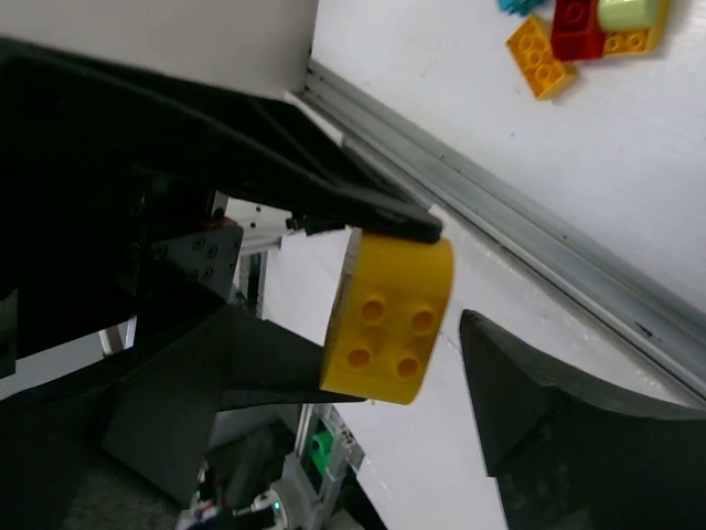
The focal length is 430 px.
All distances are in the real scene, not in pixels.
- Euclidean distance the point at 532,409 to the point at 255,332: 11.7 cm
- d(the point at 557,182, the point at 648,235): 9.0 cm
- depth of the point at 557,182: 39.7 cm
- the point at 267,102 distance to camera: 15.5 cm
